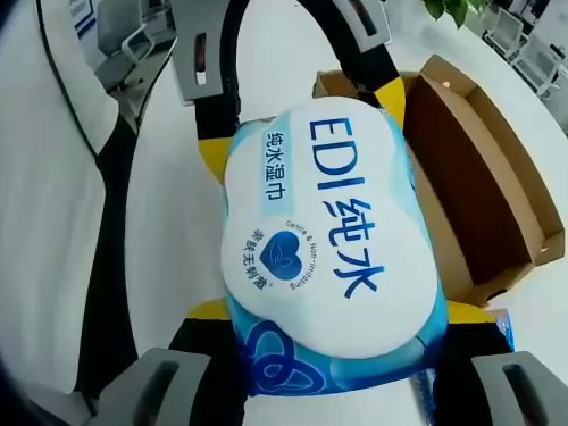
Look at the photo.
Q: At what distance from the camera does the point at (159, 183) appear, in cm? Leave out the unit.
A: 29.4
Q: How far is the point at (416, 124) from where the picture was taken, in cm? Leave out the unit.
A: 28.5
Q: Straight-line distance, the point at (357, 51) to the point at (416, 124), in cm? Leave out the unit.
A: 24.0
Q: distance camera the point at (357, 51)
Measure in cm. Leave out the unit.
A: 10.1
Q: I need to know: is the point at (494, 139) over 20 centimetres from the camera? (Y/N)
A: Y.
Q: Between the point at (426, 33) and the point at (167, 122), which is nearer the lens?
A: point at (167, 122)
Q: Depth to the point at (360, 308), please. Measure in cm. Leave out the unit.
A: 6.7
